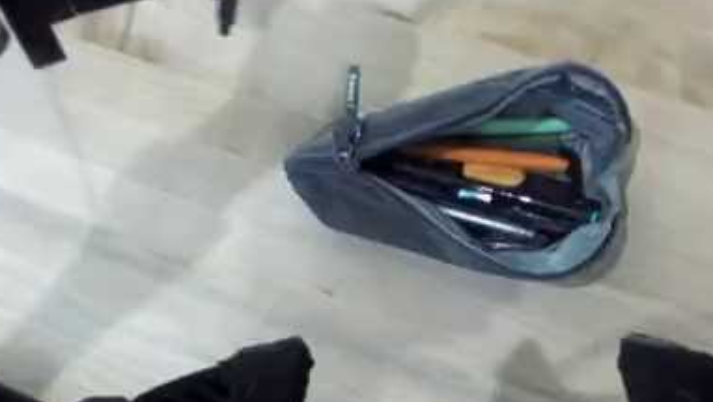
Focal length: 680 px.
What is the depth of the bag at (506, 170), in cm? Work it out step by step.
Real size ≈ 22.3 cm
Edge pixels: (286, 170), (628, 170)
Size in pixels = 628 - 286 = 342 px
Distance from the camera = focal length × real size / size in pixels = 680 × 22.3 / 342 = 44.3 cm
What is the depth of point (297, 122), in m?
0.521
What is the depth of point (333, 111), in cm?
51.6
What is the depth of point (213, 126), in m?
0.533
